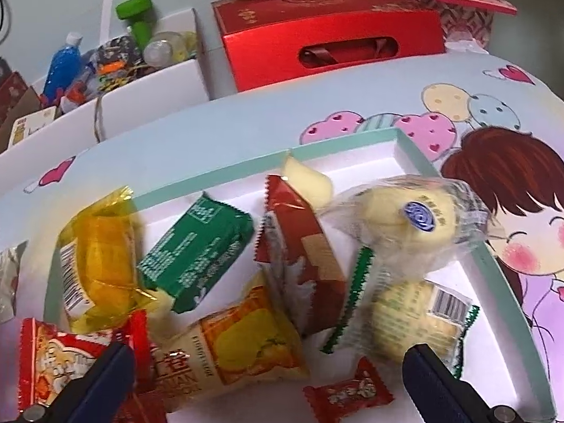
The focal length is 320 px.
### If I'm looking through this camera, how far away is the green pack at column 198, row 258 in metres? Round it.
0.20 m.

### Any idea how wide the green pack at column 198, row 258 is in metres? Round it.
0.05 m.

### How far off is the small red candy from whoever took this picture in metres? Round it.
0.15 m.

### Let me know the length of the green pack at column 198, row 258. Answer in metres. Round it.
0.07 m.

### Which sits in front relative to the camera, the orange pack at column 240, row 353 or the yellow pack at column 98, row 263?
The orange pack.

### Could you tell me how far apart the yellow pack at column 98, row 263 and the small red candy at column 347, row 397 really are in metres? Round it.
0.17 m.

